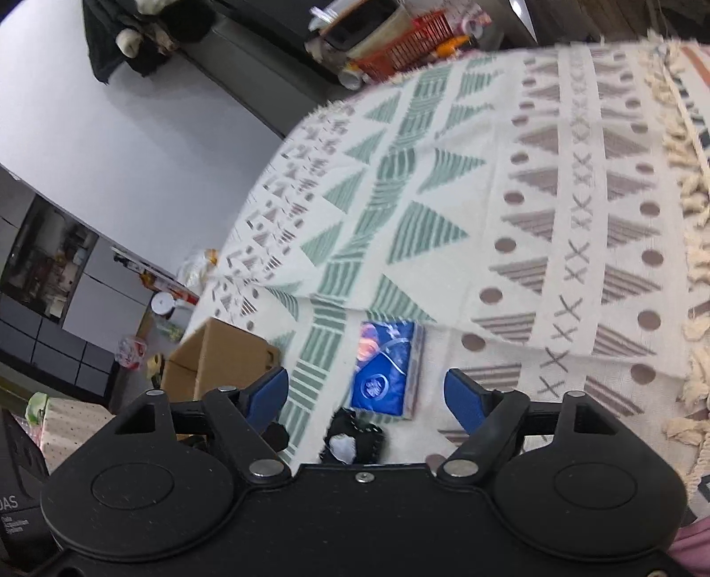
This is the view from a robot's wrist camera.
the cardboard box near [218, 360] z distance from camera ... 303 millimeters.
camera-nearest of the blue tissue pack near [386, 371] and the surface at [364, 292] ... The blue tissue pack near [386, 371].
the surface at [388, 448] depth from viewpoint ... 233 millimeters.
